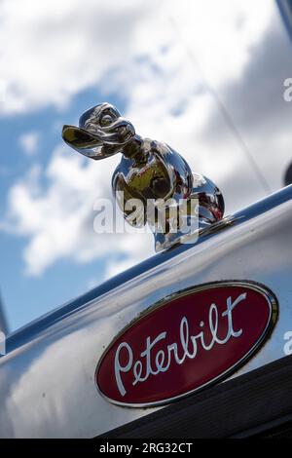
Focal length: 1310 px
(1) Can u tell how long the red oval badge is
Solution: 15.9 centimetres end to end.
(2) What does the peterbilt script text measure lengthwise?
Solution: Probably 12.5 centimetres.
(3) Looking at this photo, what's the depth of the red oval badge?
Solution: Depth: 105.4 centimetres.
(4) Please report the distance between the lens and the peterbilt script text.
Solution: Somewhere near 106.0 centimetres.
